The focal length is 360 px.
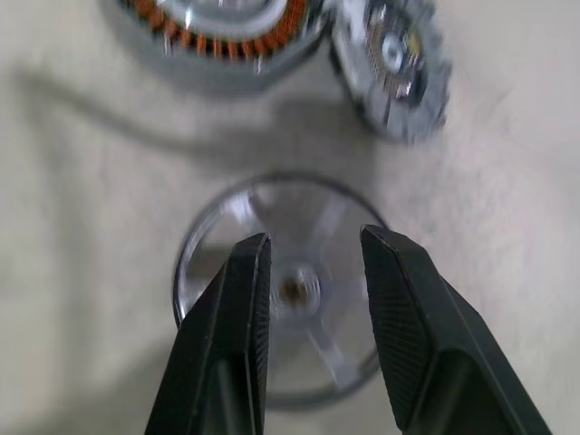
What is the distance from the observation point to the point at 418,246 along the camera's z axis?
0.079 m

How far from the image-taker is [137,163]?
132mm

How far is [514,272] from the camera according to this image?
7.80 inches

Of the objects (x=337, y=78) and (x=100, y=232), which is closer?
(x=100, y=232)

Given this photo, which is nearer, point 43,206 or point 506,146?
point 43,206

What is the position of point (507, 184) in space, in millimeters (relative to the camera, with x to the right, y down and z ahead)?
(128, -20, 206)

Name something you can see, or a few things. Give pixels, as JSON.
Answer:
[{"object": "spoked rotor", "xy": [282, 290]}]

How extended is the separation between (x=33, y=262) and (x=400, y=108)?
0.159m

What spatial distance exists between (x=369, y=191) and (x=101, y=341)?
12.4cm

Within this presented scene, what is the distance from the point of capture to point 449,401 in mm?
61

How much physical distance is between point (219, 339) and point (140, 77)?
0.113 m

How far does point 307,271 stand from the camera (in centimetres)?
14.4

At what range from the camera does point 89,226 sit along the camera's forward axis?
122 mm

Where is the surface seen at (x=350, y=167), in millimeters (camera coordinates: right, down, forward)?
(30, -24, 166)

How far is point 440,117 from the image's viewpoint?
0.185 metres

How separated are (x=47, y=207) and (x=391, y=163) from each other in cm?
14.7

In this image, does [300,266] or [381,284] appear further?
[300,266]

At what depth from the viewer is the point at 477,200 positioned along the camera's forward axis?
0.645ft
